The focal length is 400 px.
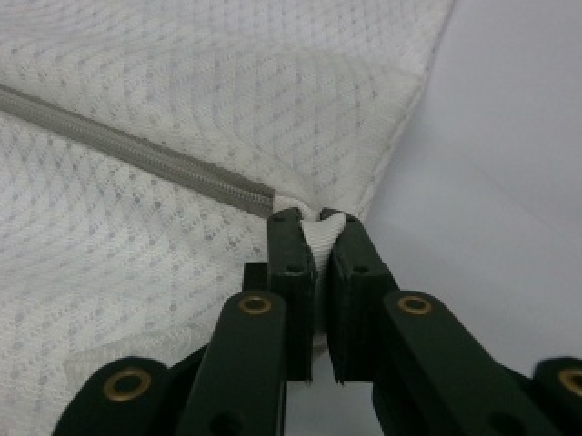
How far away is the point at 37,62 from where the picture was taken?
141mm

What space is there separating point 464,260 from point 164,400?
110 mm

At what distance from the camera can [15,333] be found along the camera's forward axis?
89mm

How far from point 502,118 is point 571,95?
0.038 metres

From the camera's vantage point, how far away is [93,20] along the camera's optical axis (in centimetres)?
16.8

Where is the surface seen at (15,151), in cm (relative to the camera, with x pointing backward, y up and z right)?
(-12.5, 2.2, -9.0)

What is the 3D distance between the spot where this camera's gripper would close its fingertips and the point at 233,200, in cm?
2.6

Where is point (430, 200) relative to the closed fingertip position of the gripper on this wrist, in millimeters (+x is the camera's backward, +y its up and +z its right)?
(-30, 13, 45)

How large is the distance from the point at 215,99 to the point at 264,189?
0.178ft

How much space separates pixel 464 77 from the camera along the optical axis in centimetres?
17.2

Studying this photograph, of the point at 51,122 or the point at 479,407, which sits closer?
the point at 479,407

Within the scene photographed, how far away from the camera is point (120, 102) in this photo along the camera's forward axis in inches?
5.17

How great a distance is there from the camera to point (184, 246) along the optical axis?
0.357 ft

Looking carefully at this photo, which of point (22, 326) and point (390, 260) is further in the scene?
point (390, 260)

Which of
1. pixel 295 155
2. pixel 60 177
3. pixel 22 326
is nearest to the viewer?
pixel 22 326

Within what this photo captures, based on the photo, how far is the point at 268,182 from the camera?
0.379 feet

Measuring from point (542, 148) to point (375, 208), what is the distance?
0.250 ft

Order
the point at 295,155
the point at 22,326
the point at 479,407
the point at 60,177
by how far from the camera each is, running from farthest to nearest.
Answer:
the point at 295,155 → the point at 60,177 → the point at 22,326 → the point at 479,407

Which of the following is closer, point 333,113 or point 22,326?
point 22,326

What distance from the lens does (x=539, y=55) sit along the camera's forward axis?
0.600 ft

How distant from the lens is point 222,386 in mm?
51

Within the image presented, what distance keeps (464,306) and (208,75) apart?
125 mm

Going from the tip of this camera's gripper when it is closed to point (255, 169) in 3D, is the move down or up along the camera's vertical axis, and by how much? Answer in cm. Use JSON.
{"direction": "up", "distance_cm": 2.1}

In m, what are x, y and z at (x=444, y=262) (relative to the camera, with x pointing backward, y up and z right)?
(-0.133, -0.015, 0.051)

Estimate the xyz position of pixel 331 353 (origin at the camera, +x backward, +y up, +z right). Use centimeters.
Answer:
(-8.4, -2.9, 0.9)

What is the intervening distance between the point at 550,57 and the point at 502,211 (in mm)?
92

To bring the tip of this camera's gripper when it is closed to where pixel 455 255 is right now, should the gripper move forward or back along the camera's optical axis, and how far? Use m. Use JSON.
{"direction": "forward", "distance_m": 0.021}
